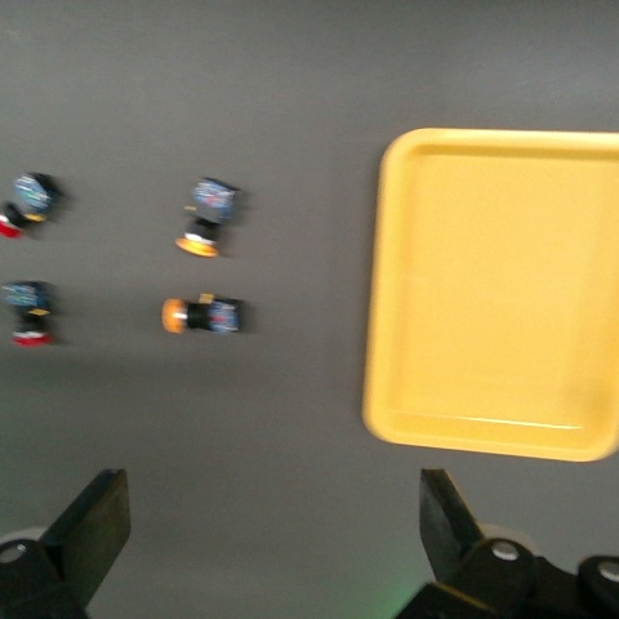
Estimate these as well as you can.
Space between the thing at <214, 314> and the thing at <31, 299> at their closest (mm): 159
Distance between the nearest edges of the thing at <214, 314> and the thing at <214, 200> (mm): 47
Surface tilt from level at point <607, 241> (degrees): 1
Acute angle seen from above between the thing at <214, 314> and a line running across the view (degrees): 2
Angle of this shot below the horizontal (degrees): 71
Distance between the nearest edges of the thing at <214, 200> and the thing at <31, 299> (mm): 195
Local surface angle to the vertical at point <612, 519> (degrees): 90
